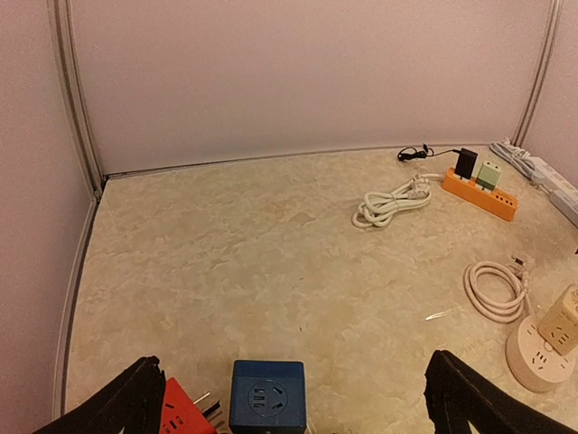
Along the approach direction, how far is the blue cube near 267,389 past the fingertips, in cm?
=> 8.3 centimetres
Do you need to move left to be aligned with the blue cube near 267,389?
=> yes
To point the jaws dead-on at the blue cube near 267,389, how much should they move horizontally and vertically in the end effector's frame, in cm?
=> 1.8 centimetres left, then 13.4 centimetres down
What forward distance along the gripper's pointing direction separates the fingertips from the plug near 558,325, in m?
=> 0.121 metres
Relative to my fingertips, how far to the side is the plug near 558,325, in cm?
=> 31.7 centimetres right
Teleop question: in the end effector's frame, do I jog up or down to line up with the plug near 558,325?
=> down
